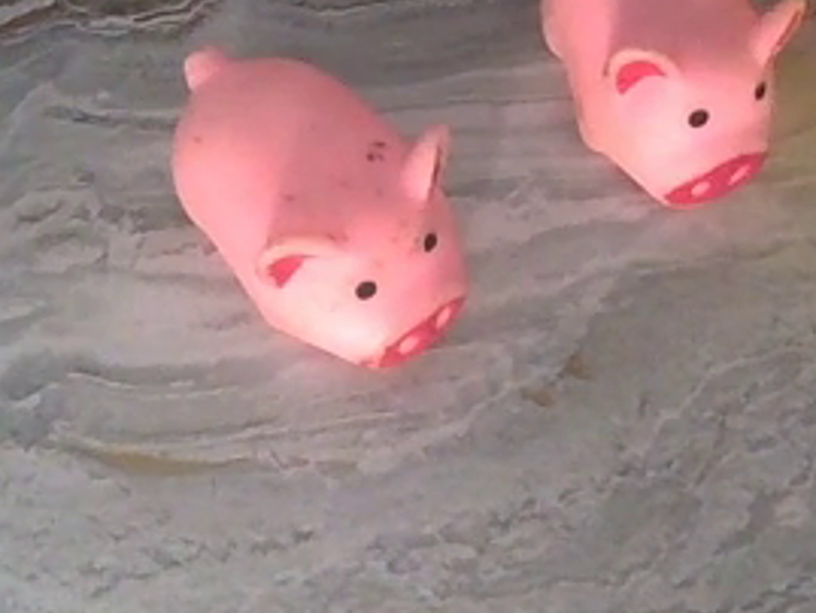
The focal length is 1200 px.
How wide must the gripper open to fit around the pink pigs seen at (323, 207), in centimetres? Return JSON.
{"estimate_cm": 3.2}
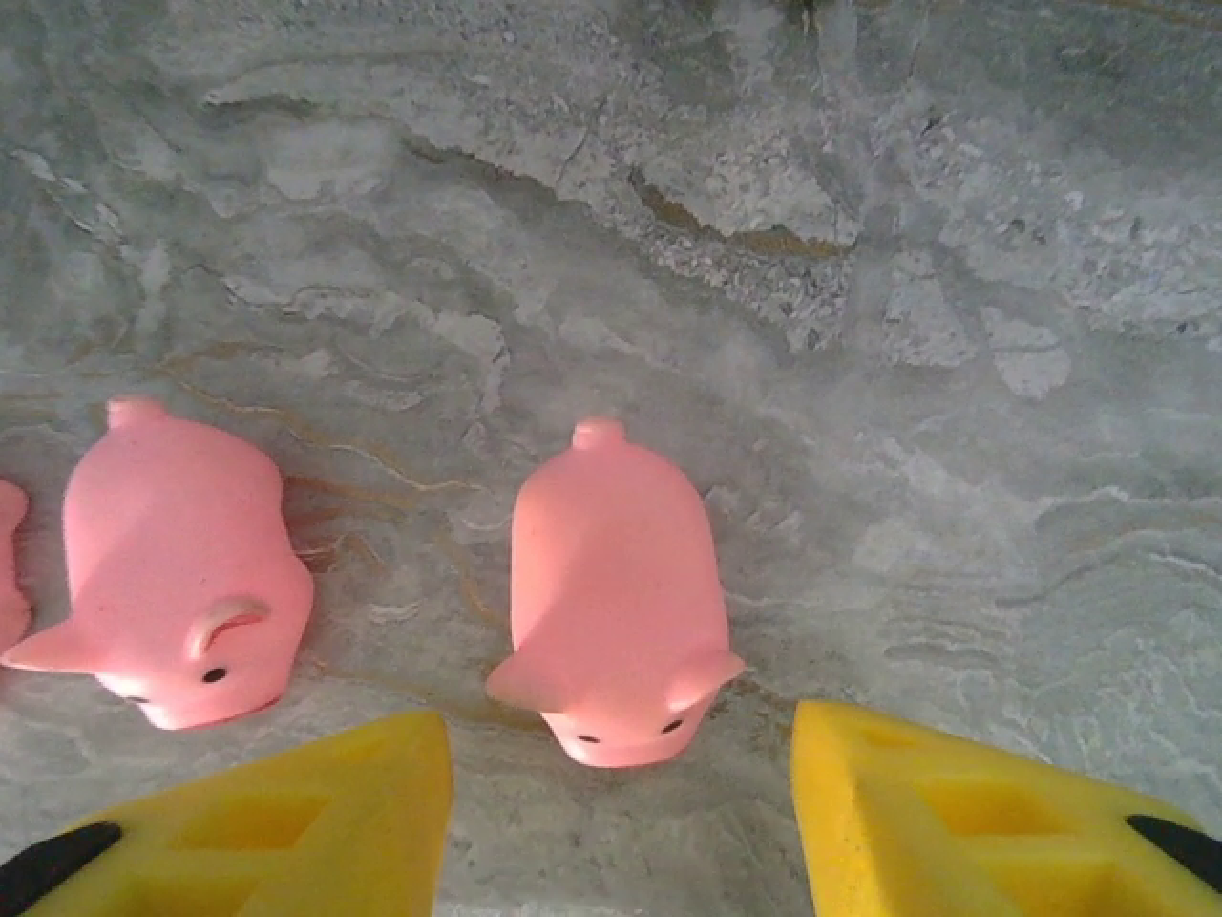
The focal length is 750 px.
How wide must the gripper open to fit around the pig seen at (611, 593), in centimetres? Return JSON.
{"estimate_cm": 3.6}
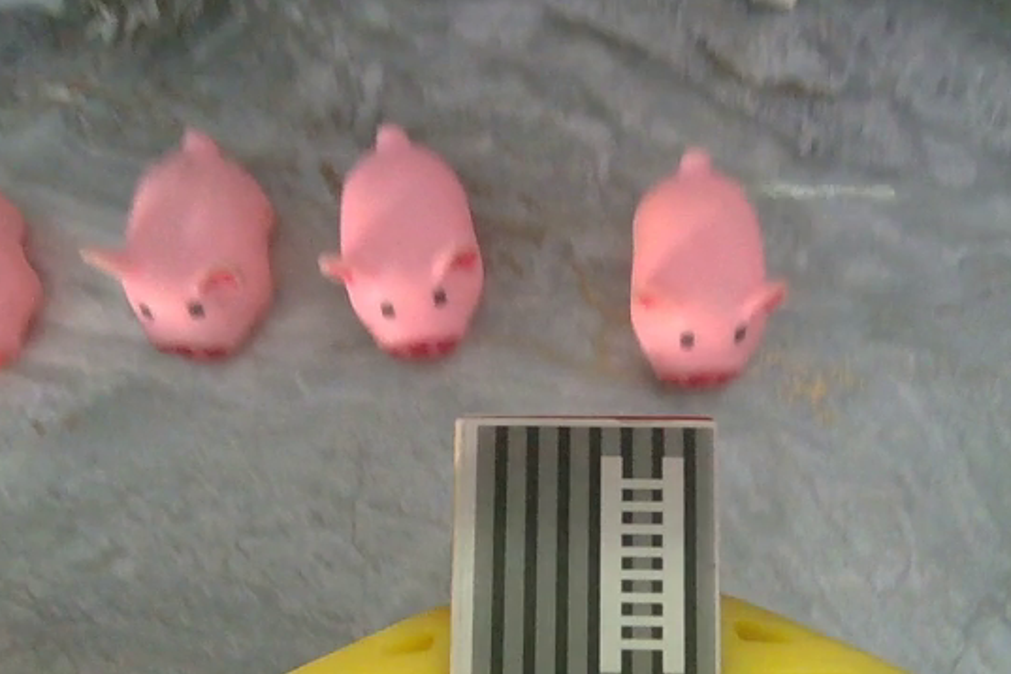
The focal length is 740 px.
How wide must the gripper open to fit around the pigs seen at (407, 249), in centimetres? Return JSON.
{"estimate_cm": 3.7}
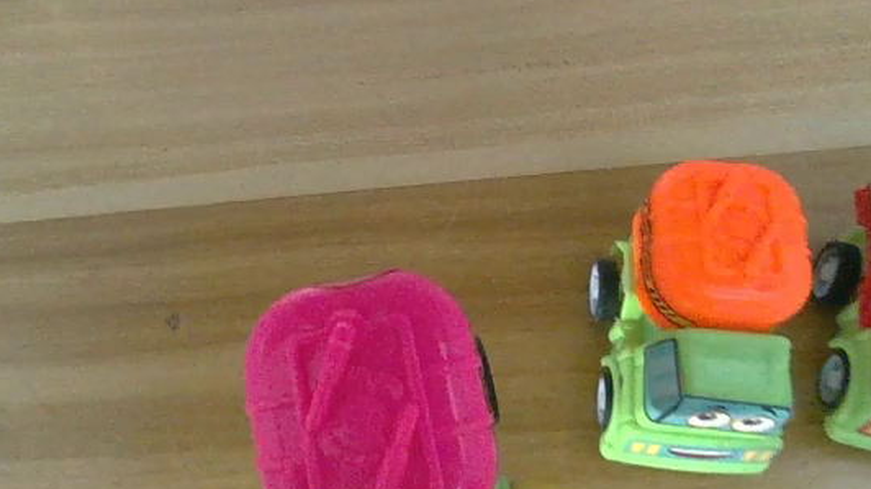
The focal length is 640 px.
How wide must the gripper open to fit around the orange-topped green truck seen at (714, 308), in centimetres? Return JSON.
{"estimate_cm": 3.6}
